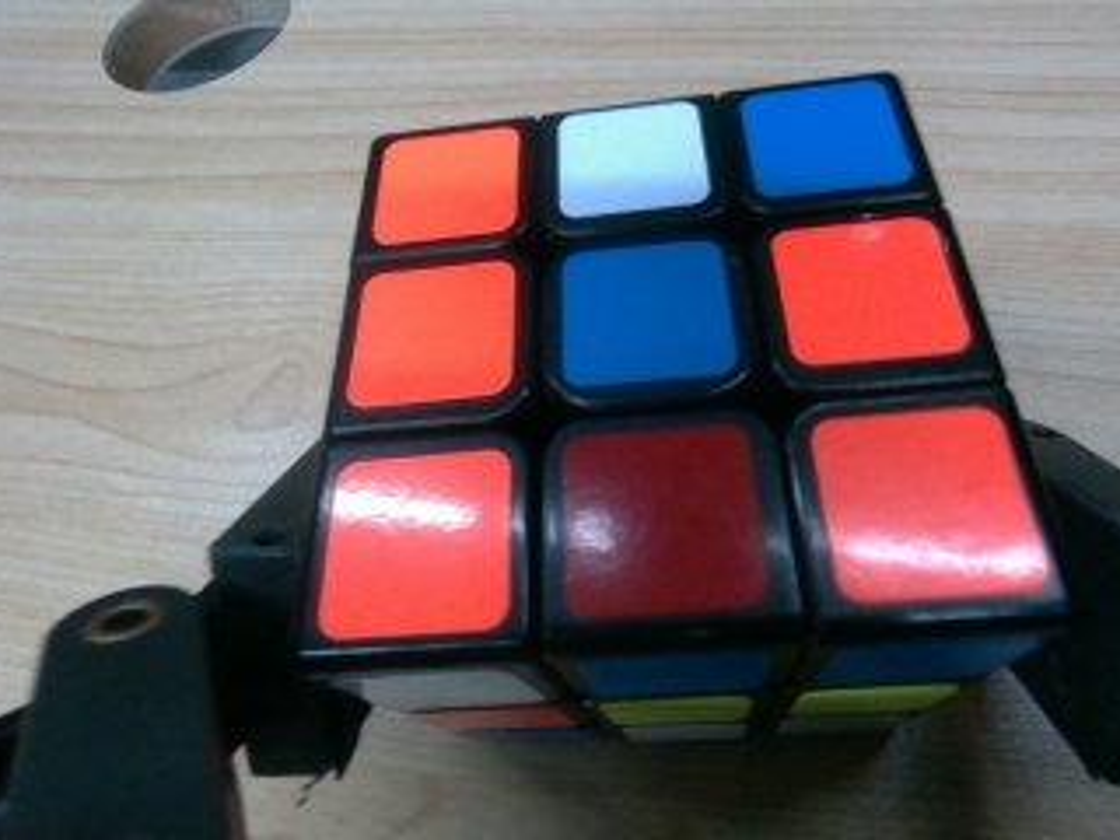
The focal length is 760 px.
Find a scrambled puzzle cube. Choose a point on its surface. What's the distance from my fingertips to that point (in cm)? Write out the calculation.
Where the fingertips would meet: at (668, 463), depth ≈ 11.2 cm
Scrambled puzzle cube: at (684, 526), depth ≈ 5.2 cm
Forward = object depth - fingertip depth = 5.2 - 11.2 = -6.0 cm
Right of the fingertips ≈ -0.4 cm
Down from the fingertips ≈ 0.1 cm
Distance = √(forward² + right² + down²) = √((-6.0)² + (-0.4)² + 0.1²) = 6.0 cm
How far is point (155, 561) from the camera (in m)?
0.12
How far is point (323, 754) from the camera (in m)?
0.07
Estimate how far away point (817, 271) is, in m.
0.06
